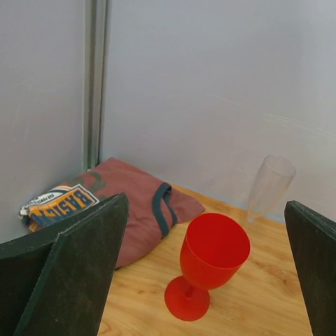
- How far to the left or right of where the gripper is pointing is the maroon bag at <136, 203>? A rough figure will do. Tell me briefly.
- For the maroon bag at <136, 203>: 5 inches left.
- The maroon bag at <136, 203>: still ahead of the fingertips after they advance 4 inches in the direction they face? Write 1 for yes and 0 for no.
- 1
